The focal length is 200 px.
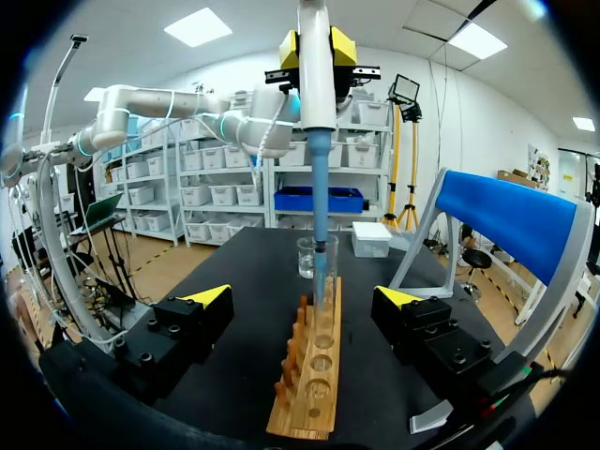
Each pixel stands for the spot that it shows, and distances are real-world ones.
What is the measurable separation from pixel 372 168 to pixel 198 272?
1.711 m

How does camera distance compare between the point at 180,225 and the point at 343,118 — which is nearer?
the point at 343,118

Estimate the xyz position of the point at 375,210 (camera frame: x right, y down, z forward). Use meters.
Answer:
(0.716, -0.100, 1.901)

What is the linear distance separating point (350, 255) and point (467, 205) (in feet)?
1.287

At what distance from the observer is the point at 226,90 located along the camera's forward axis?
6.970ft

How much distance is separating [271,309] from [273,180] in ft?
5.439

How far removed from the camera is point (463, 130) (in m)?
1.857

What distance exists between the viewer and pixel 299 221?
2.226 m

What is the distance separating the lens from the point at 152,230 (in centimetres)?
237.5

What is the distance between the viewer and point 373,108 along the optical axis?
154.9 cm

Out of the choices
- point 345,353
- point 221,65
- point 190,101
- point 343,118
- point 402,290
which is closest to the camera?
point 345,353

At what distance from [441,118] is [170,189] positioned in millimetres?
3983

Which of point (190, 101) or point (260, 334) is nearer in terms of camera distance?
point (260, 334)

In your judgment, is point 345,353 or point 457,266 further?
point 457,266

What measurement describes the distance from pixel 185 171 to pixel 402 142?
2663 mm

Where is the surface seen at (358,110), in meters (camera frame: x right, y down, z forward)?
(0.530, -1.074, 1.664)

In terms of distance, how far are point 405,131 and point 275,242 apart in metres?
2.215

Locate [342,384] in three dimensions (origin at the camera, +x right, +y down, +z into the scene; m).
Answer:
(0.051, 0.217, 0.190)

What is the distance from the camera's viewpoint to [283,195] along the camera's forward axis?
6.115 feet

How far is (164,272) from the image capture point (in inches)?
65.29

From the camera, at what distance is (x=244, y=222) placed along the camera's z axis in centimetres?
217.7

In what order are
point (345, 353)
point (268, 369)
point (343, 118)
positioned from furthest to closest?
point (343, 118)
point (345, 353)
point (268, 369)

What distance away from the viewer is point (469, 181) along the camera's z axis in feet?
0.654
